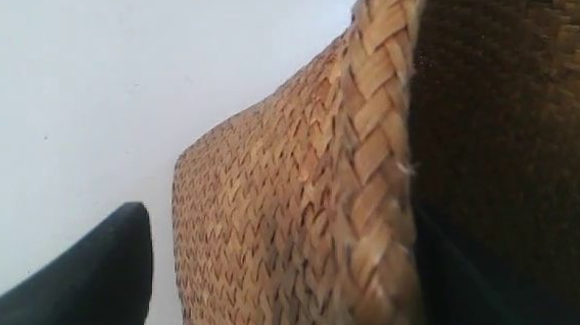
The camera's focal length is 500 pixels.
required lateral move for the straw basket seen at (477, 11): right
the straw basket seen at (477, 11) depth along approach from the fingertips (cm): 15
